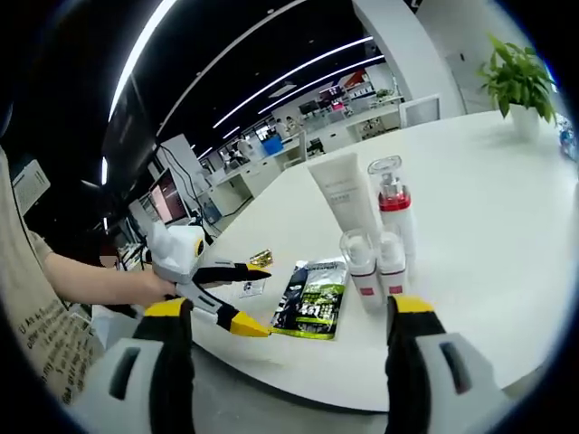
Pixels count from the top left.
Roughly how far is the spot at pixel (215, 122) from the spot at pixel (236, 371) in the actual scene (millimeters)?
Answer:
5911 mm.
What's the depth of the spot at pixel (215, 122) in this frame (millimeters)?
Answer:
4865 mm.
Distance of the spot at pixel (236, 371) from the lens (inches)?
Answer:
8.5 in.
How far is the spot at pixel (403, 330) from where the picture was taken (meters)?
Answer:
0.064 m.
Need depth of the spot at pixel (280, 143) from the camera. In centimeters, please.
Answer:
302.6 cm.
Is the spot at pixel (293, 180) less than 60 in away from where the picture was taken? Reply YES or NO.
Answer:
YES.
